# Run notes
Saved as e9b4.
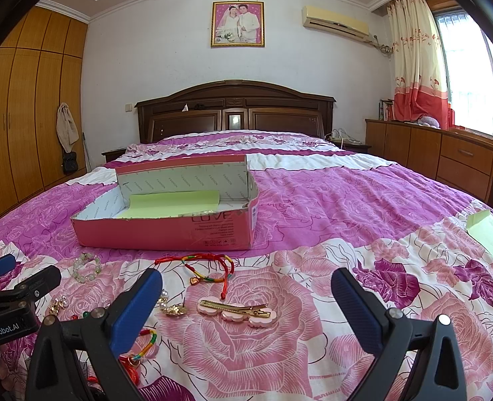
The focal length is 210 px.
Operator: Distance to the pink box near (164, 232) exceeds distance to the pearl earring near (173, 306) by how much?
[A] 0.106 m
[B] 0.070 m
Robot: B
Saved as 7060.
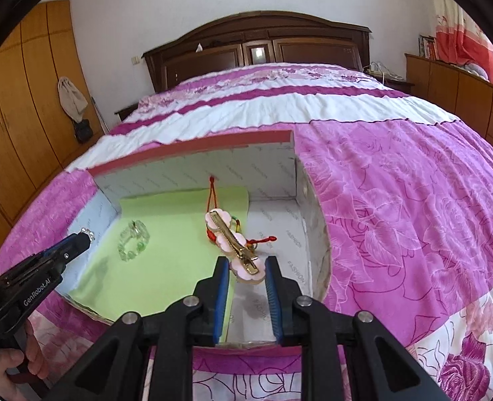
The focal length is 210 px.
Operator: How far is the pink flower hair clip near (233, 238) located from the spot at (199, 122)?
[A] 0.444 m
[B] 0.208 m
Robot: A
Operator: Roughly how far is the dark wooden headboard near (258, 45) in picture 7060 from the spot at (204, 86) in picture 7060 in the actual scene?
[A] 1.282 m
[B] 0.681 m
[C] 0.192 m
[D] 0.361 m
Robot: B
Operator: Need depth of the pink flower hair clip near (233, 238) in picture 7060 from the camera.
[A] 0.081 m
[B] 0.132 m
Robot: B
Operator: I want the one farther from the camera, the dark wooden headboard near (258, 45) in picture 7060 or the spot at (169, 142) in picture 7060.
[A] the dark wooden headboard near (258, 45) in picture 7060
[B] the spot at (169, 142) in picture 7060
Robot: A
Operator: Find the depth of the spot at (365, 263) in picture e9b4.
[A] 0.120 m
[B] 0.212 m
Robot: B
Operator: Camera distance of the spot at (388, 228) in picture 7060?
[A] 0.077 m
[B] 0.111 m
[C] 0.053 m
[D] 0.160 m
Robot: D
